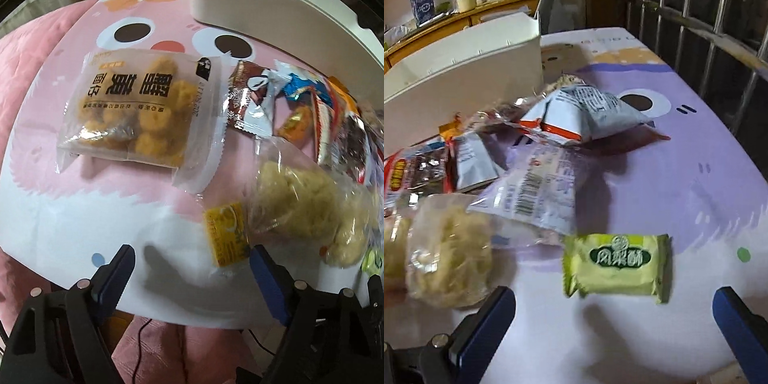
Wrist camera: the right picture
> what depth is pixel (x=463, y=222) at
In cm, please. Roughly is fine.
I'd say 17 cm.
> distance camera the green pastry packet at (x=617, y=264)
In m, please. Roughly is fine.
Around 0.15 m.
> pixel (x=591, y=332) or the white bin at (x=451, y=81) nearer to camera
pixel (x=591, y=332)
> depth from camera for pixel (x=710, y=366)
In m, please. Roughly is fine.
Estimated at 0.11 m.
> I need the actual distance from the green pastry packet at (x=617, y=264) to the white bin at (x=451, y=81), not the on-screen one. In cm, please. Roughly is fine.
26 cm or so.
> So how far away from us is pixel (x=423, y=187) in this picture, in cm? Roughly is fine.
That's 20 cm.
